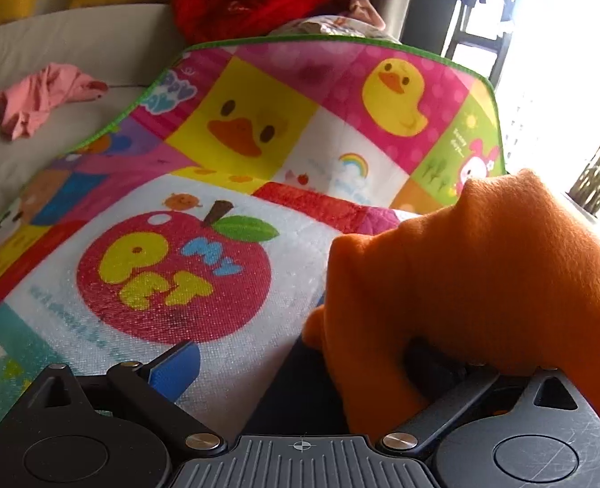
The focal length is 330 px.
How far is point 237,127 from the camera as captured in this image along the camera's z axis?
55.5 cm

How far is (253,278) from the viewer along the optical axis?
22.7cm

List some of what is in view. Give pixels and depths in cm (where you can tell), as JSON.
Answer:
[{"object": "colourful cartoon-printed play mat", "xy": [219, 219], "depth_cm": 26.9}, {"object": "beige sofa", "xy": [9, 155]}, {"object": "red apple", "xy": [175, 277], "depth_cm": 21.2}, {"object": "bright orange fleece garment", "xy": [492, 280], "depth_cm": 10.0}, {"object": "crumpled pink cloth", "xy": [44, 97], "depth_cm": 66.9}]

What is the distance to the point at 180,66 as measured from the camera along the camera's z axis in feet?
1.941

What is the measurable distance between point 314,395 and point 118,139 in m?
0.559

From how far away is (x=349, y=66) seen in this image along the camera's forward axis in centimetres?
49.7

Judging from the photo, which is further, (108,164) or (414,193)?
(414,193)

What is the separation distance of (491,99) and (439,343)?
59.9 cm

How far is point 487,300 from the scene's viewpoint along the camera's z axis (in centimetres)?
10.1

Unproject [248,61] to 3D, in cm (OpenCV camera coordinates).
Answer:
(-9.0, -32.4, 54.8)

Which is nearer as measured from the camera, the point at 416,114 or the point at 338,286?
the point at 338,286

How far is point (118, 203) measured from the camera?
272 millimetres

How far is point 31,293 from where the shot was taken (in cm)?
17.8

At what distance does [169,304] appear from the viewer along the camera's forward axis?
194 mm

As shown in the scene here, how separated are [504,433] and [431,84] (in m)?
0.560

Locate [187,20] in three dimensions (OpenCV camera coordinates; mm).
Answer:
(-366, -740, 921)

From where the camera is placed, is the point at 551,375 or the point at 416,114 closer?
the point at 551,375
